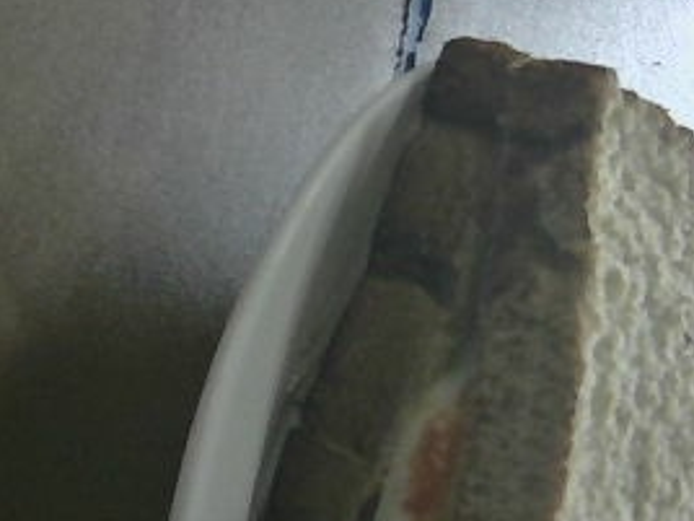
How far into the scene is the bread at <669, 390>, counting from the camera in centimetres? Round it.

19

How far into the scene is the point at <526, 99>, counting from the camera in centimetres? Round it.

18

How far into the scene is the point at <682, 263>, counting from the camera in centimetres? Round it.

20

